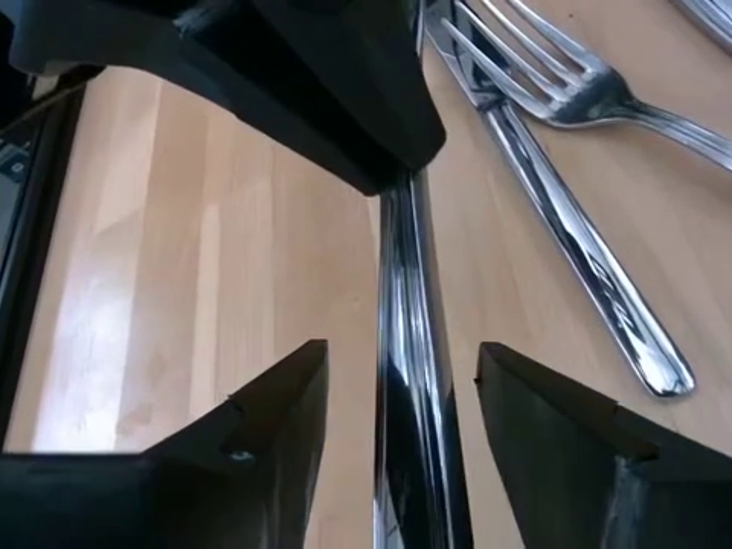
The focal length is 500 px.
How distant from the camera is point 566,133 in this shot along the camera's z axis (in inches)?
6.43

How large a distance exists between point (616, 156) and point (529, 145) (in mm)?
27

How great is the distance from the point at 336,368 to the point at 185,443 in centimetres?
11.1

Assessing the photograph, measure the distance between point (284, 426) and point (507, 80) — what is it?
0.522 ft

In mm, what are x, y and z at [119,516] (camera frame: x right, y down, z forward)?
(-18, 17, 34)

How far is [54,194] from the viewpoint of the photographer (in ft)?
1.11

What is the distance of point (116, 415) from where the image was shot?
0.720ft

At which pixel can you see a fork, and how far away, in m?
(568, 92), 0.168 m

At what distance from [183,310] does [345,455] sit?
0.11 metres

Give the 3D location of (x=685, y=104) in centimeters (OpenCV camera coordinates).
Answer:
(9.3, -5.0, 14.8)

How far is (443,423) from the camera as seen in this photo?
8.4cm

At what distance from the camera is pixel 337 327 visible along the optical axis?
17.9cm

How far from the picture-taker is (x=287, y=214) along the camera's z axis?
0.21 m

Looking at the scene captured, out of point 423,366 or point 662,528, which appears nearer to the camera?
point 662,528

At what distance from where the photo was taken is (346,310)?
0.18m

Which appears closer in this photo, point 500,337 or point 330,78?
point 330,78

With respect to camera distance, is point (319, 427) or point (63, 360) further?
point (63, 360)

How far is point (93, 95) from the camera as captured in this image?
370mm
